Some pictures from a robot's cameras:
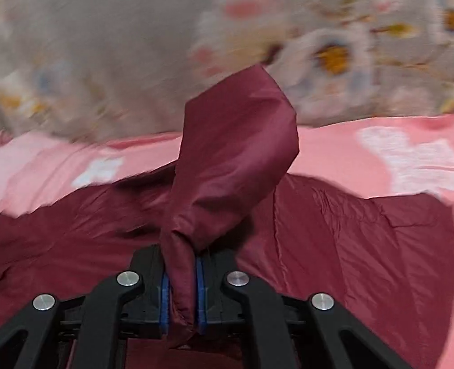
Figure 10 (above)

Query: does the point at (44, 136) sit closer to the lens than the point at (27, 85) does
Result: No.
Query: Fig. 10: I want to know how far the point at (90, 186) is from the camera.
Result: About 45.6 cm.
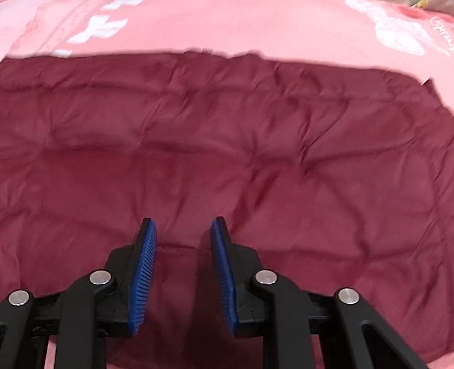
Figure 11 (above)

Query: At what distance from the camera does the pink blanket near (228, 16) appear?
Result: About 42.1 cm.
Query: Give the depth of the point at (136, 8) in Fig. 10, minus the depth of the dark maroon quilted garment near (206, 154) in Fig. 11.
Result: 19.5 cm.
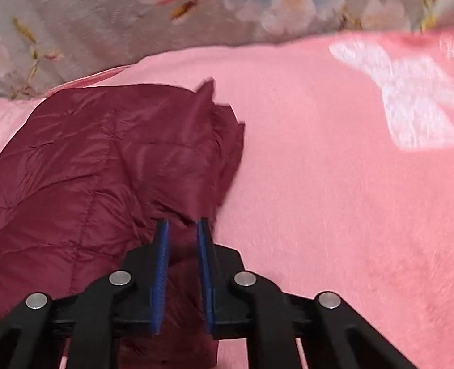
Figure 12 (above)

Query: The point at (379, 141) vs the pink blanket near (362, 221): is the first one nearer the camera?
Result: No.
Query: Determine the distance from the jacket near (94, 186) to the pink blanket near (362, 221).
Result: About 21.4 cm.
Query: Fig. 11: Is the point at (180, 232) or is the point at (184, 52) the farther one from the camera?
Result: The point at (184, 52).
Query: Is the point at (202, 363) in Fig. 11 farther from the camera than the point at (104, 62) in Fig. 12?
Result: No.
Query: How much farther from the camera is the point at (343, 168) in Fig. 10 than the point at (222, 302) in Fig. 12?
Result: 36.0 cm.
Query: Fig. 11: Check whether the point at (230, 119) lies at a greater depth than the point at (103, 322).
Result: Yes.
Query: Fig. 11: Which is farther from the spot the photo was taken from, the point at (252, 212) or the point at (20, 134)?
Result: The point at (20, 134).
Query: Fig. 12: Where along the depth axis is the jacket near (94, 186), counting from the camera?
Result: About 17.5 cm.
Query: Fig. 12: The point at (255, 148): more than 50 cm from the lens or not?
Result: No.
